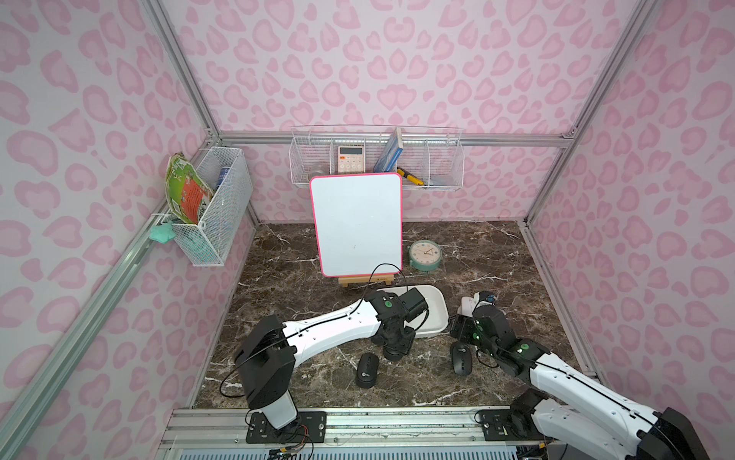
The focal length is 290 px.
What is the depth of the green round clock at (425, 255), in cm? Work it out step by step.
True size ≈ 12.5 cm
Edges: (425, 239), (425, 271)
Size in the image = 271 - 239 = 32 px
Distance = focal length * true size / size in the image = 290 * 12.5 / 32 = 113.3 cm
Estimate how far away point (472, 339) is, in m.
0.740
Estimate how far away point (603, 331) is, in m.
0.886
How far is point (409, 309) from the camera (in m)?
0.635
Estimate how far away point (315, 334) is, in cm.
48.8
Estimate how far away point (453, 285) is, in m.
1.028
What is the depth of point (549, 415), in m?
0.604
